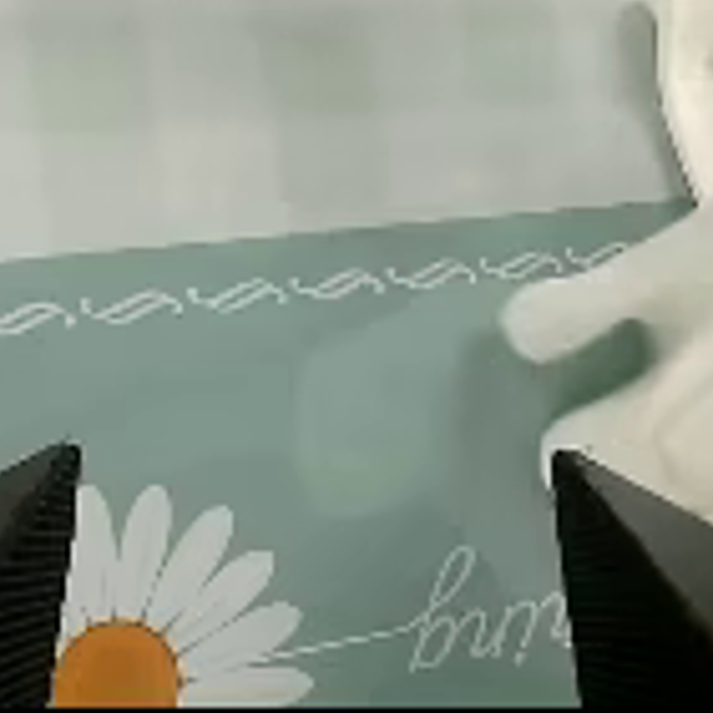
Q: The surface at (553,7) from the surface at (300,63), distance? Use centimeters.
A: 11 cm
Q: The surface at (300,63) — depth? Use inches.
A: 16 in
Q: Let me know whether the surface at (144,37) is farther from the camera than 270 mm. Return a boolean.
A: True
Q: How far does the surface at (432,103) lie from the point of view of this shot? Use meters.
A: 0.43 m
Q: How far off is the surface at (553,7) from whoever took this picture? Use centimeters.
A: 45 cm
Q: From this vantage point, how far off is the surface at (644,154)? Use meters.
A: 0.46 m
